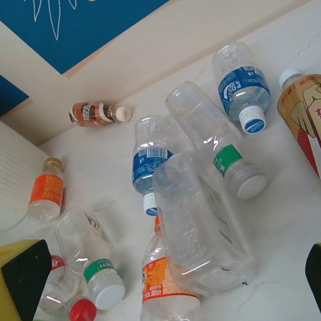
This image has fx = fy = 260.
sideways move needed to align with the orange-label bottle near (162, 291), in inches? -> 0.5 left
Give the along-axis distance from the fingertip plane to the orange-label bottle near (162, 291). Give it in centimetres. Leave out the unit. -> 10.2
